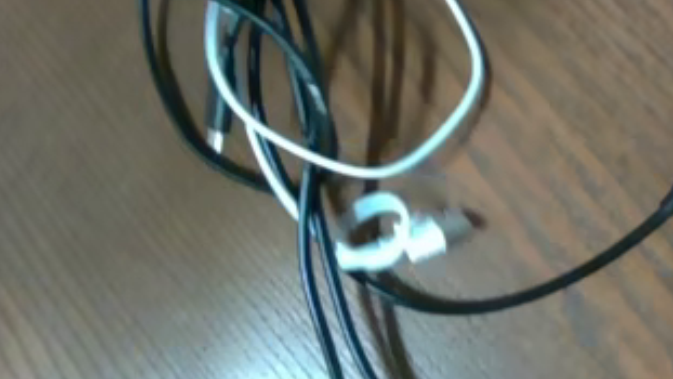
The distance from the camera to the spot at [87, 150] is 13 in.
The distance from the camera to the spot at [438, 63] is 11 in.
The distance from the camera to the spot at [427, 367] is 10 in.
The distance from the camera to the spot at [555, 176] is 10 in.
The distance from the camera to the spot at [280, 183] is 11 in.
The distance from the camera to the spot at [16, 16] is 14 in.
